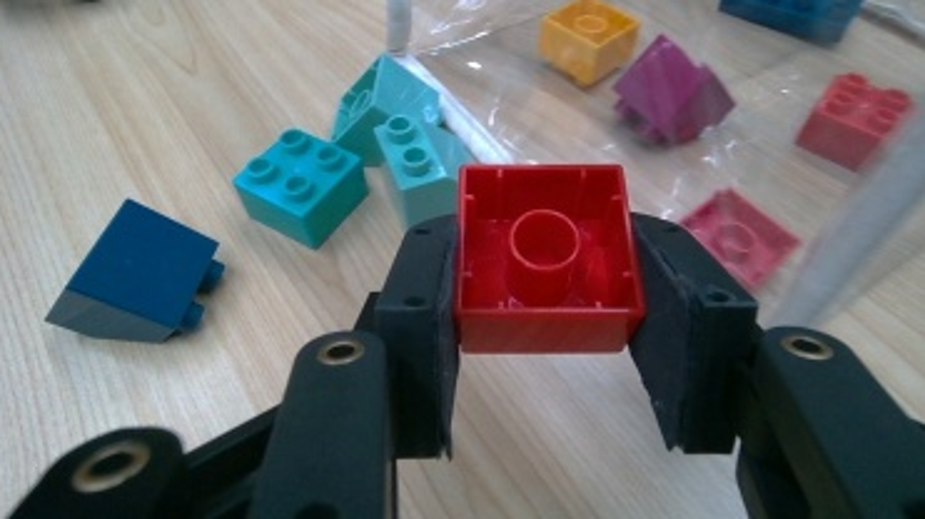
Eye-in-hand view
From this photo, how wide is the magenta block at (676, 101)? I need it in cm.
3.6

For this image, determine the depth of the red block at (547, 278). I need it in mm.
93

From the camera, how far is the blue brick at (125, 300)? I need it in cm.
14.9

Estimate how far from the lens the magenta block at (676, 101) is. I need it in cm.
21.1

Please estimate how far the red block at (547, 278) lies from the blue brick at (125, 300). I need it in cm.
12.6

